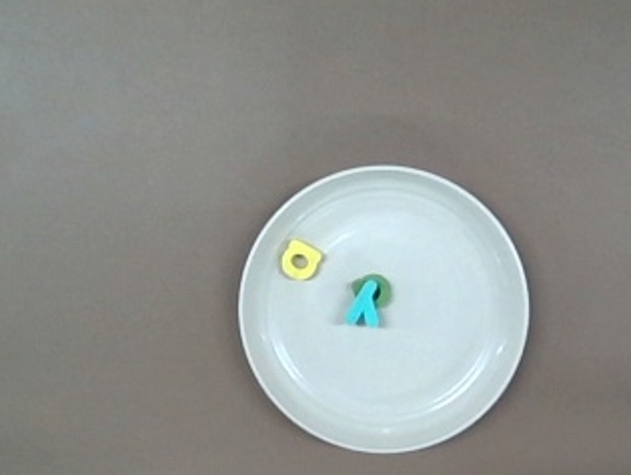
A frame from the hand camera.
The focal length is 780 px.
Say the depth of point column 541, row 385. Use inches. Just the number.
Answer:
21
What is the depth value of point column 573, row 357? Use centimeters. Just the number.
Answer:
54
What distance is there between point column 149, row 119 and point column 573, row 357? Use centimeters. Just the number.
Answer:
34
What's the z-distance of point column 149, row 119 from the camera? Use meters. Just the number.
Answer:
0.56
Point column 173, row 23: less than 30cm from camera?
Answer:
no
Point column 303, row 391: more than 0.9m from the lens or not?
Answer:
no
